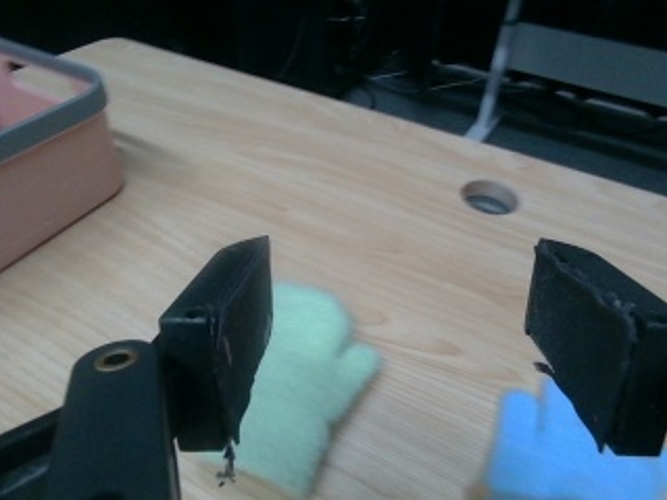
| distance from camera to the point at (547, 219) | 14.4 in |
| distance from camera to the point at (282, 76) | 57.3 in |
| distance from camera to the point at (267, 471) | 8.4 in |
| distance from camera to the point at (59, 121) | 11.8 in |
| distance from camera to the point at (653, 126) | 65.3 in |
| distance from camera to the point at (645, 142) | 61.8 in |
